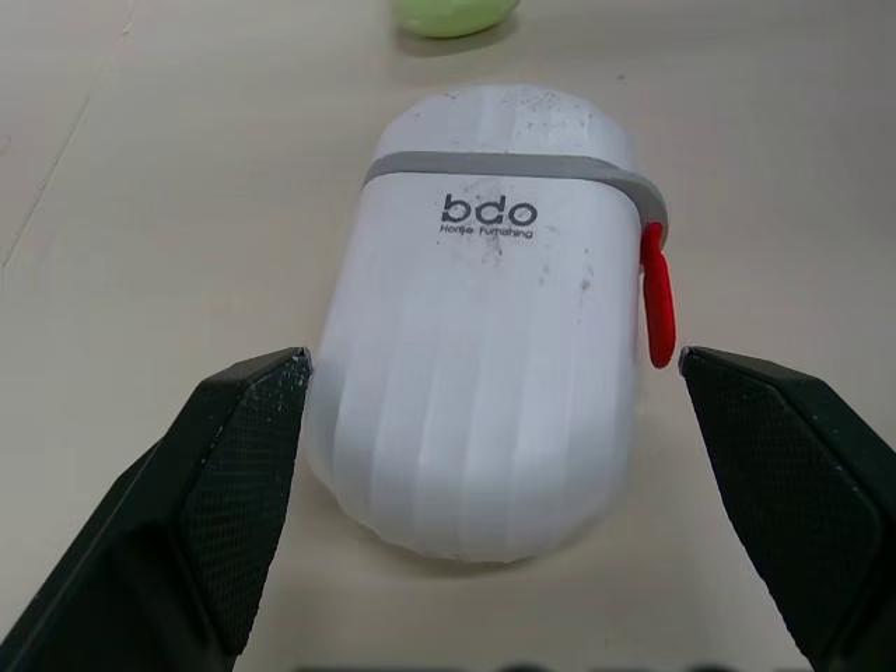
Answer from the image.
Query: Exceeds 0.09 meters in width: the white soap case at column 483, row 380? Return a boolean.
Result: False
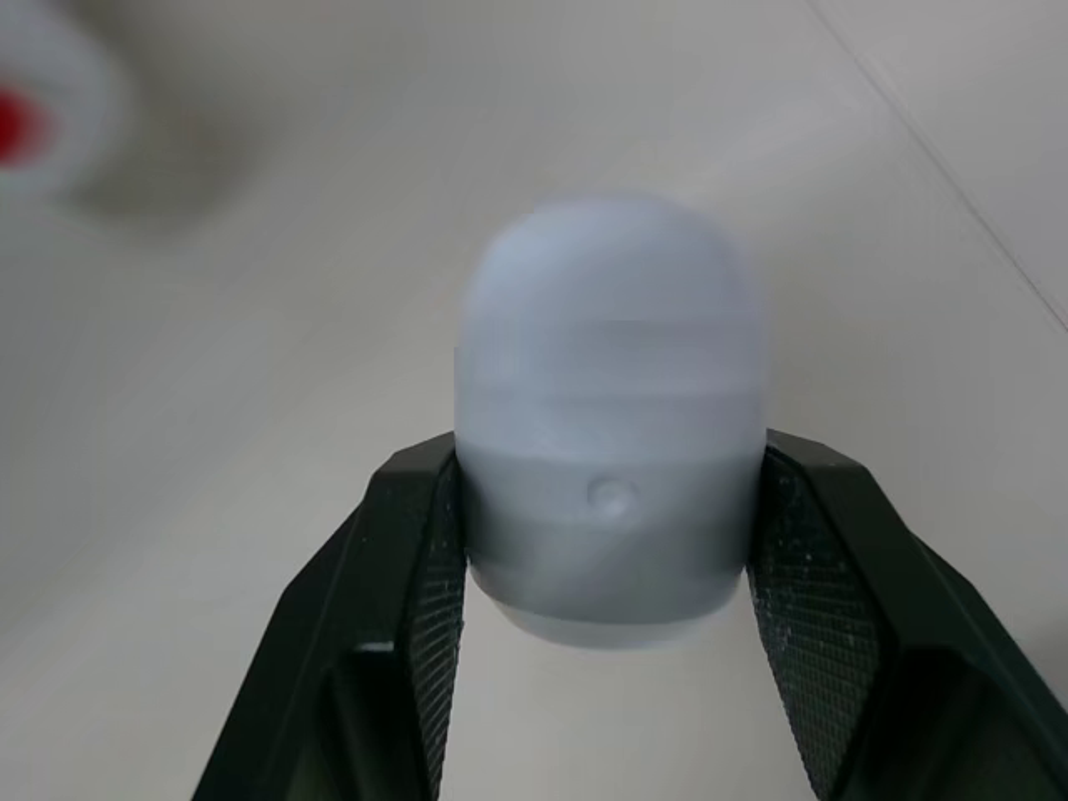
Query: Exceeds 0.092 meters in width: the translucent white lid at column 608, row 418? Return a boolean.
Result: False
